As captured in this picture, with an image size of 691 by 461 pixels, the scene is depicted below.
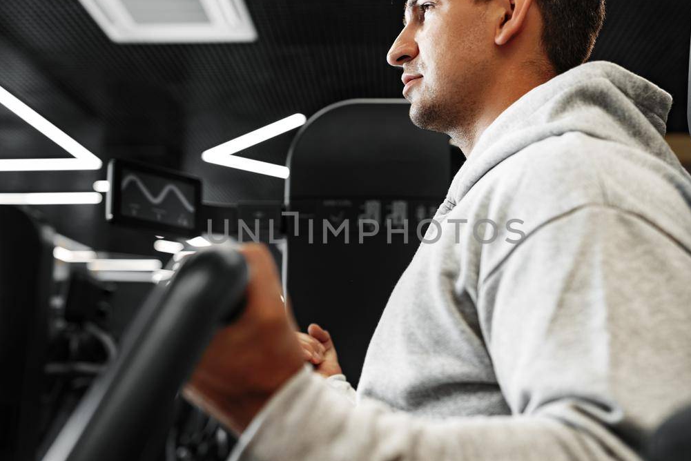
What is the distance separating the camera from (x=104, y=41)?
16.8ft

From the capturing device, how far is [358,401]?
2.69ft

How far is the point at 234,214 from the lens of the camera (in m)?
2.40

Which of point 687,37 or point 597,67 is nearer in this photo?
point 597,67

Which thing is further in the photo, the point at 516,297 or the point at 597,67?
the point at 597,67

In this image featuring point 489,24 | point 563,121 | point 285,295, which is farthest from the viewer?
point 285,295

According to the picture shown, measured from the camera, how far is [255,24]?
4820 mm

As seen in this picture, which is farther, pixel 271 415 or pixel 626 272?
pixel 626 272

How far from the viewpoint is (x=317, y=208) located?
2004 mm

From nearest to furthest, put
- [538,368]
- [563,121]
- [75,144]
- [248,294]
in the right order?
[248,294], [538,368], [563,121], [75,144]

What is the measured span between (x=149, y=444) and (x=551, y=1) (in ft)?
4.12

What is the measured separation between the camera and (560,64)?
1.42m

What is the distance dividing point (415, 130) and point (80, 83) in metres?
4.49

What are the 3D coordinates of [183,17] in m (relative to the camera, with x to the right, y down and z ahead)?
(-1.00, -1.32, 4.70)

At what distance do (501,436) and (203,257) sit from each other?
25 centimetres

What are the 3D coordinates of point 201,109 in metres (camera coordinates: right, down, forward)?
(-1.19, -1.00, 6.28)

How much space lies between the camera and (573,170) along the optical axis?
708mm

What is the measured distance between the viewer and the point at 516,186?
2.47 ft

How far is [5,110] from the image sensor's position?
20.9ft

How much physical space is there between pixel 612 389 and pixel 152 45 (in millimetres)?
5020

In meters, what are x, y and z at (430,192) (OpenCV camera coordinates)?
(0.23, -0.10, 2.04)

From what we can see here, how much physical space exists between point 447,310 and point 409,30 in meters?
0.85

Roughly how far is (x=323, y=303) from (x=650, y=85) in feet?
3.58
